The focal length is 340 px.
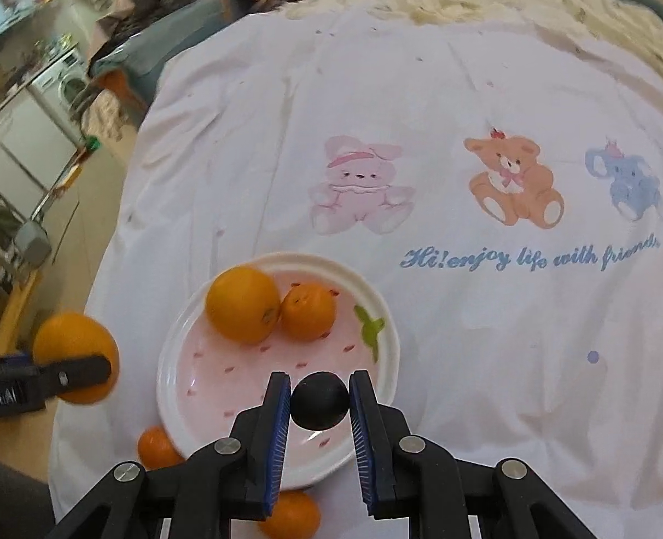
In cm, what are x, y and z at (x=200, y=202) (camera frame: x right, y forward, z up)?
(-15.2, 37.0, 8.0)

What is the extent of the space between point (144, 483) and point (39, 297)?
178.9cm

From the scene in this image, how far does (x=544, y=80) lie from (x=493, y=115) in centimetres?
17.0

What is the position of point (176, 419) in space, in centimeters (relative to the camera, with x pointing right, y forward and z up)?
(-12.2, 22.6, -11.6)

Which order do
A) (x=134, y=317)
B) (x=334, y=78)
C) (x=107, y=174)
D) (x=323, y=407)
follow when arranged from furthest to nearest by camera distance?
(x=107, y=174), (x=334, y=78), (x=134, y=317), (x=323, y=407)

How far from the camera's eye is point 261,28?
58.6 cm

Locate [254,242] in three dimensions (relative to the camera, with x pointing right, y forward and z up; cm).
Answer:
(-7.7, 33.0, 2.8)

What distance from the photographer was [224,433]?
0.761ft

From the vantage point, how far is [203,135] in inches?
17.78

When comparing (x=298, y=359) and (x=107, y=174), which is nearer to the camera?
(x=298, y=359)

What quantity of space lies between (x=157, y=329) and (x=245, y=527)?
7.73 inches

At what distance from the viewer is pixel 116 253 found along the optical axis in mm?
346

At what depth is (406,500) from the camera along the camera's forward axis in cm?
5.9

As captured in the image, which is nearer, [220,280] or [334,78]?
[220,280]

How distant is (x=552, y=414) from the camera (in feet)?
0.611

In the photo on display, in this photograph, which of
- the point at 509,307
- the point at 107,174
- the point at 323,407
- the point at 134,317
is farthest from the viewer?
the point at 107,174

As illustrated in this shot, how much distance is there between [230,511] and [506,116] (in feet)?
1.516

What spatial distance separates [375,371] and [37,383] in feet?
0.687

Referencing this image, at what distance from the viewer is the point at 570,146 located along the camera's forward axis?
0.311 metres

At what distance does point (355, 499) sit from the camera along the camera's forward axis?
0.623 feet

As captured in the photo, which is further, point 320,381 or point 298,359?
point 298,359

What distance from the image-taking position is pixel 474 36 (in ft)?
1.692

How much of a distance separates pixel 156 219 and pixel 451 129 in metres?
0.365
